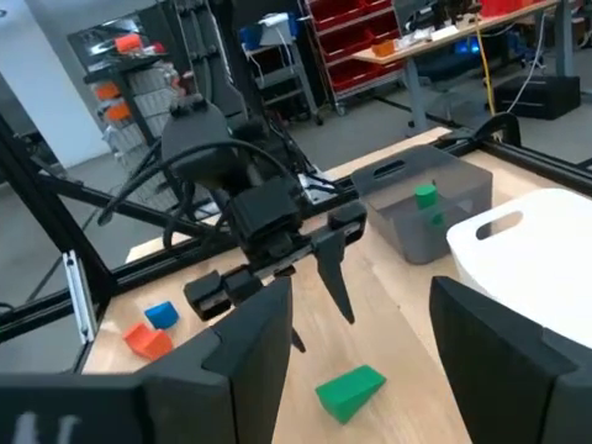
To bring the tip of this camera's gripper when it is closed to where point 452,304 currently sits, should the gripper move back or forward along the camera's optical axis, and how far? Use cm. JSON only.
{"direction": "back", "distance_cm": 2.0}

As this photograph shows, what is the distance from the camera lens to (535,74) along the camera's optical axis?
108.51 inches

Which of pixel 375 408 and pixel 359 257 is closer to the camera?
pixel 375 408

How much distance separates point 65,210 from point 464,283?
22.80 inches

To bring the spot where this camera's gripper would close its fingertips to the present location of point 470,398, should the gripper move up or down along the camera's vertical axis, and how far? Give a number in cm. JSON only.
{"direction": "down", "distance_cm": 1.8}

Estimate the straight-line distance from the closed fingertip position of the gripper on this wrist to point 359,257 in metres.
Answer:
0.455

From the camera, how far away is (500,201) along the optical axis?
554 millimetres

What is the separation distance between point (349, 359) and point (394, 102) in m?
3.637

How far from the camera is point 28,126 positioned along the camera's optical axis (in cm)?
475.8

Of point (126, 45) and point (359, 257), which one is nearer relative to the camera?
point (359, 257)

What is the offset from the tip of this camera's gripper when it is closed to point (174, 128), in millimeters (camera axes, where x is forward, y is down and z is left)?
(241, -99, 121)

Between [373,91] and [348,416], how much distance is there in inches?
164.34

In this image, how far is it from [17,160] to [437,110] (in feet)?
10.059

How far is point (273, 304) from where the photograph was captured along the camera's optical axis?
0.280 ft

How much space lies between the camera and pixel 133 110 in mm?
2281

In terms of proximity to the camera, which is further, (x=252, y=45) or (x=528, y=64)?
(x=252, y=45)

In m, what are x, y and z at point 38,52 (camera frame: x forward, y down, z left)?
(4.532, -1.863, 2.817)

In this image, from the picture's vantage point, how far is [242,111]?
42.2 centimetres

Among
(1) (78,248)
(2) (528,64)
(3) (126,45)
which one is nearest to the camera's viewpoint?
(1) (78,248)

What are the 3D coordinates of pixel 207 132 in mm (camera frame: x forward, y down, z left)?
(338, -75, 73)

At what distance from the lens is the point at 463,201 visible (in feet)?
1.515

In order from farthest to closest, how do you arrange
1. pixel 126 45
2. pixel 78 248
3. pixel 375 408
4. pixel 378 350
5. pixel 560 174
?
pixel 126 45 > pixel 78 248 > pixel 560 174 > pixel 378 350 > pixel 375 408

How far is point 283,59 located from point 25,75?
9.971 ft

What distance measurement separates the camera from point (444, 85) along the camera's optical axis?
3210mm

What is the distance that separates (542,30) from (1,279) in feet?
14.542

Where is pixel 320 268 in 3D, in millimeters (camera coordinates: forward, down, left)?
(369, 43, -23)

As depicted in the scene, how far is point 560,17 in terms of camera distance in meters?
2.585
